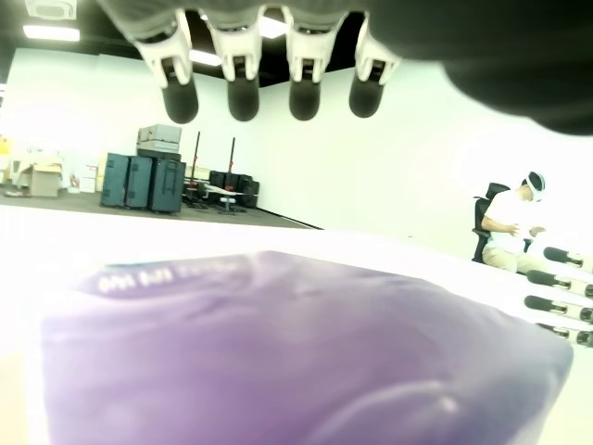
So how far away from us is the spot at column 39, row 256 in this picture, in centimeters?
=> 31.2 centimeters
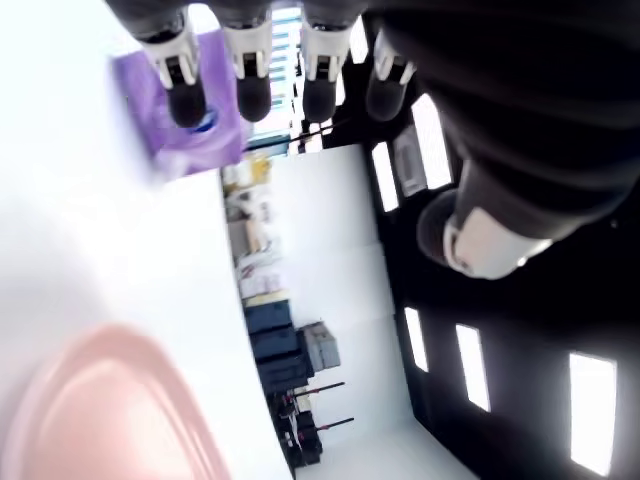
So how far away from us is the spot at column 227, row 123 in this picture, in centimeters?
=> 26.1 centimeters
